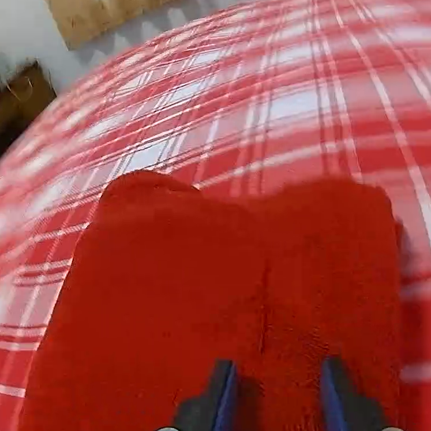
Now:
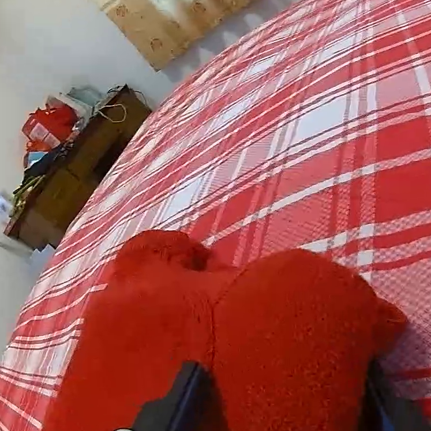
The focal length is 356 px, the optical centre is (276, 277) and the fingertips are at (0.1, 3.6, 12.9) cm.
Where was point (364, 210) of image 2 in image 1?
[352, 166]
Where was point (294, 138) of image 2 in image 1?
[271, 115]
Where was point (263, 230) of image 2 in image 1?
[259, 178]
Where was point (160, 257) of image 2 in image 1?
[163, 189]
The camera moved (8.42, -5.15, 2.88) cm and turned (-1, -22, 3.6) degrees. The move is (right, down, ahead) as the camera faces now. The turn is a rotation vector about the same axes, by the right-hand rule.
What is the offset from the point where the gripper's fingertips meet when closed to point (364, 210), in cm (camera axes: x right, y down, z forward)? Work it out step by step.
In image 1: (352, 166)
Lens distortion: small
Corrected for the turn = (352, 166) rotated by (1, 22, -3.6) degrees = (508, 129)
Disparity in x = 508 − 364 = 144 px
Pixels from centre = 508 − 276 = 232 px
Depth = (focal length × move right − pixels from centre × move ahead) / disparity = (356 × 8.42 − 232 × 2.88) / 144 = (2997.52 − 668.16) / 144 = 2329.36 / 144 = 16.2 cm
Right of the camera ≈ 4.2 cm
Down from the camera ≈ -3.1 cm
From the fingertips = (right, down, depth) − fingertips = (4.2, -3.1, 16.2) − (0.1, 3.6, 12.9) = (4.1, -6.7, 3.3) cm
Is that point where the fingertips would close? no
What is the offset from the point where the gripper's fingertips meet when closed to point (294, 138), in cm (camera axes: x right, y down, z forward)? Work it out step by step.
In image 1: (271, 115)
Lens distortion: large, but it mostly cancels out here
Corrected for the turn = (271, 115) rotated by (1, 22, -3.6) degrees = (403, 92)
Disparity in x = 403 − 294 = 109 px
Pixels from centre = 403 − 276 = 127 px
Depth = (focal length × move right − pixels from centre × move ahead) / disparity = (356 × 8.42 − 127 × 2.88) / 109 = (2997.52 − 365.76) / 109 = 2631.76 / 109 = 24.1 cm
Right of the camera ≈ 1.3 cm
Down from the camera ≈ -10.0 cm
From the fingertips = (right, down, depth) − fingertips = (1.3, -10.0, 24.1) − (0.1, 3.6, 12.9) = (1.2, -13.6, 11.2) cm
Is that point where the fingertips would close? no
